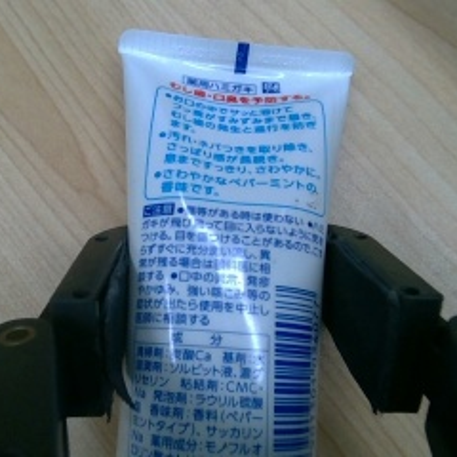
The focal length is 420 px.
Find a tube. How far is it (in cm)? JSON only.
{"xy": [223, 258], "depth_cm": 7.8}
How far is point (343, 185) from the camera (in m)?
0.113
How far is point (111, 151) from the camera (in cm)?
11.5
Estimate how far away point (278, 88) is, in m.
0.089
